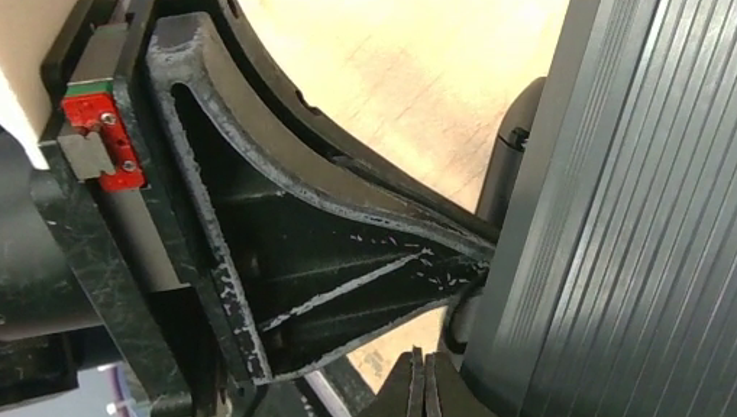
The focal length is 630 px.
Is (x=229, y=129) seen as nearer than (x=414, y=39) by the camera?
Yes

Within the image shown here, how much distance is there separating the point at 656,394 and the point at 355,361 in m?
0.21

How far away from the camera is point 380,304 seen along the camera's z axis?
7.30 inches

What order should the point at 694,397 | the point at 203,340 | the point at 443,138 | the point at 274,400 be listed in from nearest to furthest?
the point at 694,397, the point at 203,340, the point at 443,138, the point at 274,400

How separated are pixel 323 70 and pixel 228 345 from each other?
0.18m

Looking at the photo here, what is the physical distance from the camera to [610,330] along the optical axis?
0.12 m

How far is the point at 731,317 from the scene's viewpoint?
105mm

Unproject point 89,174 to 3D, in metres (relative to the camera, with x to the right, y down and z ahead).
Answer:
(-0.049, -0.006, 0.116)

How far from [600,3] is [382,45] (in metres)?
0.18

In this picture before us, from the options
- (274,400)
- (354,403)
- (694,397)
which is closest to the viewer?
(694,397)

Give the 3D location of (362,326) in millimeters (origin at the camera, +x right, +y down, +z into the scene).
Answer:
(-1, 34, 185)

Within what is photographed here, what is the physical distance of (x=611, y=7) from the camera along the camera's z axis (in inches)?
4.43

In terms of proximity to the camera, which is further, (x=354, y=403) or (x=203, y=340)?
(x=354, y=403)

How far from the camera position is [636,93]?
4.35 inches

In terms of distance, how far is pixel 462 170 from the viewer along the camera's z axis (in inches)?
10.06

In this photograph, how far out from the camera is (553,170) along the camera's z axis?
4.78 inches

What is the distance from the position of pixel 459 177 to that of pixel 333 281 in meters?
0.10

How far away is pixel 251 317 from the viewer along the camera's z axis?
159mm

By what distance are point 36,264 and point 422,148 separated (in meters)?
0.16

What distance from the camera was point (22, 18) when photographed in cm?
11.2

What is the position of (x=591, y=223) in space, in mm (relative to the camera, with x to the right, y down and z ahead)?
(43, 3, 118)

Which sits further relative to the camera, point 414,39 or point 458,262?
point 414,39
